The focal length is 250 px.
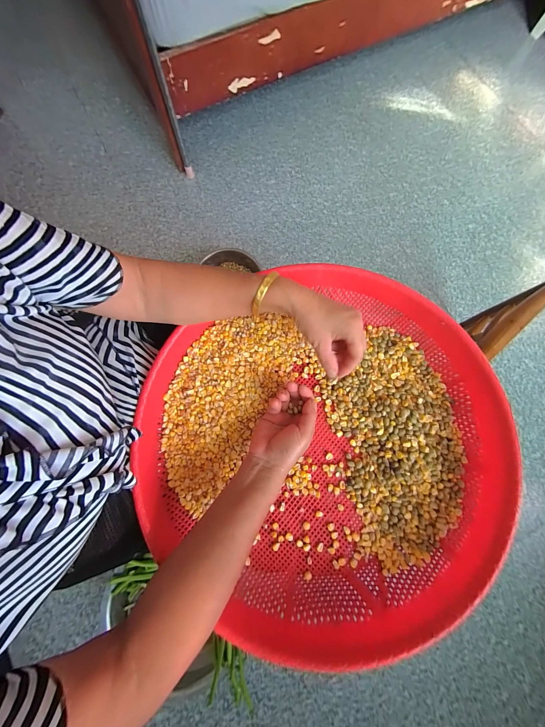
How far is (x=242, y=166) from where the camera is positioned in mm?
926

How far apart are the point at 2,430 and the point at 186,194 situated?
0.986m

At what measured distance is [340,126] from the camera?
970 mm

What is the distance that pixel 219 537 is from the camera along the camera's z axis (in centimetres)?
26.6

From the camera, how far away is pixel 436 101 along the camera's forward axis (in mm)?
994

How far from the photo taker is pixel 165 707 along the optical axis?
610 millimetres

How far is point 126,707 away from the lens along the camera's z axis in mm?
201

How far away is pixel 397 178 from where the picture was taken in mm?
939

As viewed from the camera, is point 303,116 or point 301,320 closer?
point 301,320

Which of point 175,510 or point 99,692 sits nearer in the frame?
point 99,692

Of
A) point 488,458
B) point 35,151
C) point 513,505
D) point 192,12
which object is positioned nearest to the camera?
point 513,505

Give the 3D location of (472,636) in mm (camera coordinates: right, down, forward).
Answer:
(532, 728, 673)

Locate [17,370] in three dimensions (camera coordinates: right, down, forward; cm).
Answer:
(-18.7, 0.6, 18.1)

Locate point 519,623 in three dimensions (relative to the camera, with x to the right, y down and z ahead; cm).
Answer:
(65.8, 69.5, 67.4)

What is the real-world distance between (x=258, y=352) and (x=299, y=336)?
0.230 feet

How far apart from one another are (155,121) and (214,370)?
116.1cm

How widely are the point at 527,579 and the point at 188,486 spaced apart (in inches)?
38.95

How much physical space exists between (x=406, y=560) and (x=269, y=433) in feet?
0.805

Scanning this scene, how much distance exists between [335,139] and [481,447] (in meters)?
1.163

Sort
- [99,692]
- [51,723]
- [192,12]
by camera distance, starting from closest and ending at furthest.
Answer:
1. [51,723]
2. [99,692]
3. [192,12]

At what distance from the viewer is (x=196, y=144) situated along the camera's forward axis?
0.937 meters

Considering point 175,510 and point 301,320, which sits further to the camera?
point 175,510

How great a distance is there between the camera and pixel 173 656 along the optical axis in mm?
224
